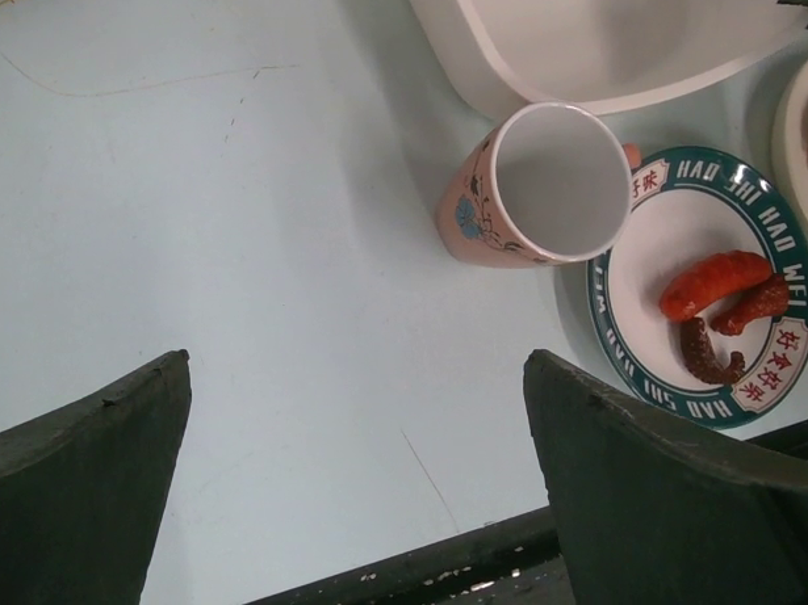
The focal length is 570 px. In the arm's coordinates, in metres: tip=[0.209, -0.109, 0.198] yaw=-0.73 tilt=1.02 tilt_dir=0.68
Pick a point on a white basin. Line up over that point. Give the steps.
White basin: at (603, 41)
Going straight down, the gripper lands at: (278, 362)
Offset right in the image ≈ 0.239 m
Offset up in the image ≈ 0.240 m
Image right, in the arm's axes = (cos(yaw), sin(yaw)) = (cos(-0.73), sin(-0.73)) = (0.745, -0.667)
Image up, in the arm's axes = (-sin(yaw), cos(yaw)) = (0.667, 0.745)
Move = offset right * image right + offset up * image up = 0.239 * (0.745, -0.667) + 0.240 * (0.667, 0.745) = (0.338, 0.019) m
Target = tip + move = (0.209, -0.109) + (0.338, 0.019) = (0.547, -0.090) m
Length of the move = sqrt(0.338^2 + 0.019^2) = 0.339 m
Lined up before moving (within 0.02 m)? 0.339 >= 0.02, so no
